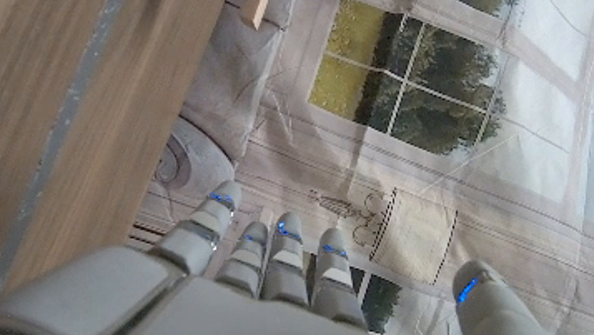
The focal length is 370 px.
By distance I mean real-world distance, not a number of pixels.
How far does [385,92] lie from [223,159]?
24.6 cm

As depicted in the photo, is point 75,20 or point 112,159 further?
point 112,159

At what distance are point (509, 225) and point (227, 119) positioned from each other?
439mm

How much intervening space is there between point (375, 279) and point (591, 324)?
349 millimetres

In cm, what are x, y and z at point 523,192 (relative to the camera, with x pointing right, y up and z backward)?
(33.6, -3.6, -53.7)

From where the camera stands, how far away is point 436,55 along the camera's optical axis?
545 millimetres

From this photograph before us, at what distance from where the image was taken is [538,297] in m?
0.54

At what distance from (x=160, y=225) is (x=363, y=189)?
286mm

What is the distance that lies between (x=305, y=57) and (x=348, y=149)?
0.444 feet

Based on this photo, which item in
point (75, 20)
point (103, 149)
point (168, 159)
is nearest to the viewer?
point (75, 20)

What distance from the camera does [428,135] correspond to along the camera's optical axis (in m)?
0.55

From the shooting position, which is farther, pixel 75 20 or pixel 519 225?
pixel 519 225

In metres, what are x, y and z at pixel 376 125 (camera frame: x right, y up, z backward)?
(0.116, 0.053, -0.540)

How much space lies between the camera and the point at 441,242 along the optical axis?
0.55 m

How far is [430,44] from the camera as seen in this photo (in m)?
0.55

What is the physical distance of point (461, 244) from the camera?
550 millimetres

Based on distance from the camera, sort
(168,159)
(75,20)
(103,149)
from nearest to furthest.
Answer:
(75,20), (103,149), (168,159)

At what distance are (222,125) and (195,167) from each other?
0.07m

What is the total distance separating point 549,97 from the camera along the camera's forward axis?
56.7 cm

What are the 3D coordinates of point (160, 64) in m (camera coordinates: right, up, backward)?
(-0.129, 0.088, -0.372)

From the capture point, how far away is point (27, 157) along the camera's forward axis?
21.2 centimetres

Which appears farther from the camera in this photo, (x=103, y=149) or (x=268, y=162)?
(x=268, y=162)

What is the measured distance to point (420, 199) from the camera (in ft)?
1.78
